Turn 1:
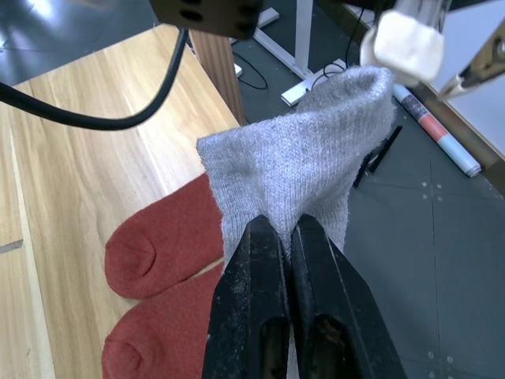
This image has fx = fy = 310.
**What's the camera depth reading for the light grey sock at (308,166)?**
0.086m

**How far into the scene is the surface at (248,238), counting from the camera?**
0.079m

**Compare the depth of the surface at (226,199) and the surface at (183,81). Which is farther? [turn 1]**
The surface at (183,81)

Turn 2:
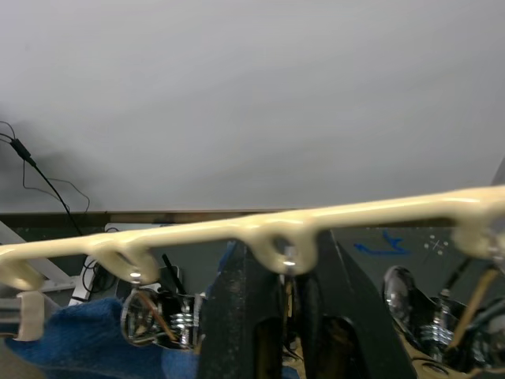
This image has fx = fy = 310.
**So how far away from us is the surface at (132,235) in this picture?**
0.073m

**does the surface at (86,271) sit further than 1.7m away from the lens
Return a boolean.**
False

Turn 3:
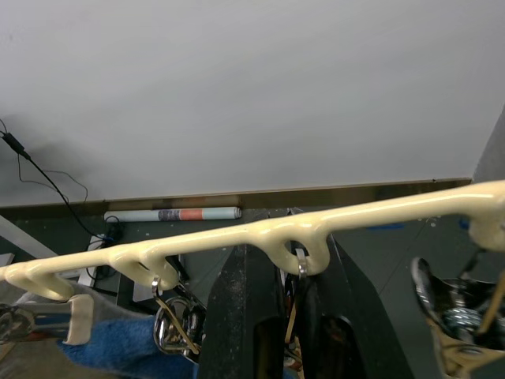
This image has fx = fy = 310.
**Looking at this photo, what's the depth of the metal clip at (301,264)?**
0.072m

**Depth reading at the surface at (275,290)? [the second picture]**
0.065m

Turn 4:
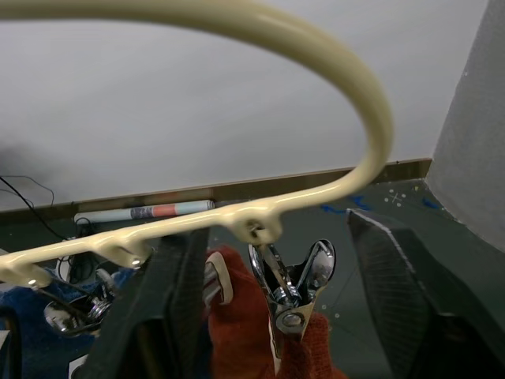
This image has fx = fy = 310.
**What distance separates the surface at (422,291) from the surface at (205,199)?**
1.202m

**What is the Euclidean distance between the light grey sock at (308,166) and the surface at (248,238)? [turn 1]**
0.026m

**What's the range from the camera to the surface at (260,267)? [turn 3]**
0.072m

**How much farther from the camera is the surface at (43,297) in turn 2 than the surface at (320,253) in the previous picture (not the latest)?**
0.060m

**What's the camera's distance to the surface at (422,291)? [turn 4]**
0.065m

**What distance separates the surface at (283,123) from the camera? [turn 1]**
0.085m

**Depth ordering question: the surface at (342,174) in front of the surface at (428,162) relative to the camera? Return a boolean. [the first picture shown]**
True

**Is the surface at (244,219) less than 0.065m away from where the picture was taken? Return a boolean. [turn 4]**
False

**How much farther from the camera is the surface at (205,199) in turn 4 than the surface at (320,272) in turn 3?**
1.172m

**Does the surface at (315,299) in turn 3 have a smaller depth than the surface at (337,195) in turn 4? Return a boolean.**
True

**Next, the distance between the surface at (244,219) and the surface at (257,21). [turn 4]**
0.047m

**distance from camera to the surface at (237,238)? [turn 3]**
0.073m

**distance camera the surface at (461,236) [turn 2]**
0.065m

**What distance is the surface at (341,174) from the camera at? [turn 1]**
0.093m

